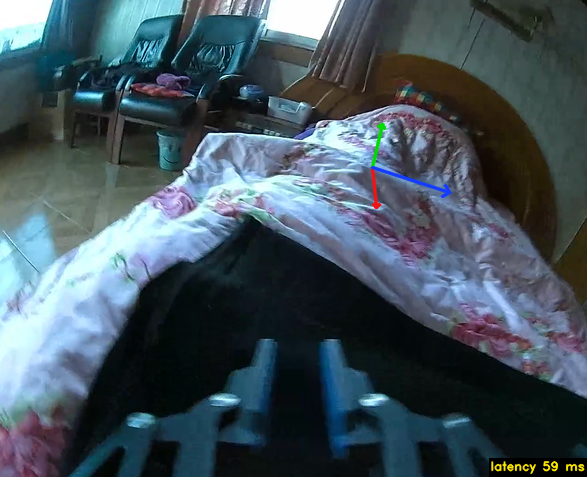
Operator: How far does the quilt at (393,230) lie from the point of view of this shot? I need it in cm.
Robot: Roughly 45.9cm.
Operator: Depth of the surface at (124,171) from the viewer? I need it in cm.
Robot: Roughly 145.6cm.
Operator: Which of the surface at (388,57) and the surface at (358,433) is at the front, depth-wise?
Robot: The surface at (358,433).
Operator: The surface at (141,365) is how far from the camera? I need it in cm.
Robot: Roughly 14.6cm.
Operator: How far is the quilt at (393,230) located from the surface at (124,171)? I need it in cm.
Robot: Roughly 162.6cm.
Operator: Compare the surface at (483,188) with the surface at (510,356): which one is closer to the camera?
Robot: The surface at (510,356).
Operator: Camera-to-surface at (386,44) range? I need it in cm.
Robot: Roughly 131.4cm.
